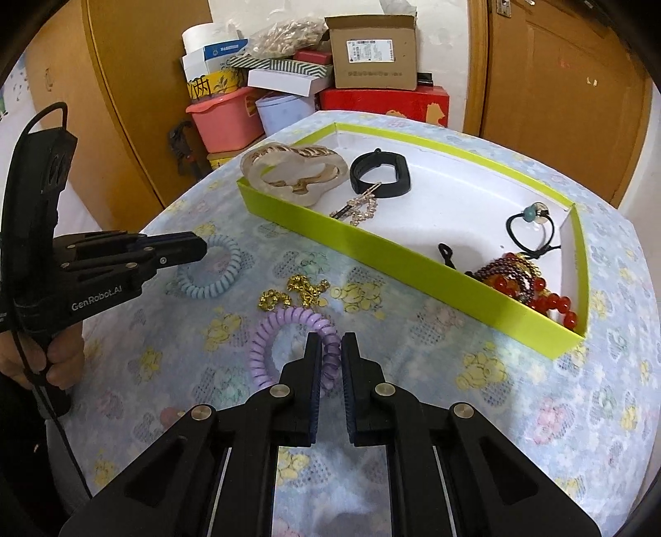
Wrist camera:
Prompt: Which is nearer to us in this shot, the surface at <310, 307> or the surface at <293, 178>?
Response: the surface at <310, 307>

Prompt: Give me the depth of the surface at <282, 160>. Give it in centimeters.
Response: 17.2 centimeters

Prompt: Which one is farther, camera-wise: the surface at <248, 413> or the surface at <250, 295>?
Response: the surface at <250, 295>

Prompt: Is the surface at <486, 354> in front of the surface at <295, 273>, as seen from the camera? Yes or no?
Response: yes

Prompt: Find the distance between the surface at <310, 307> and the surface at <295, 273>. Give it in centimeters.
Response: 3.0 centimeters

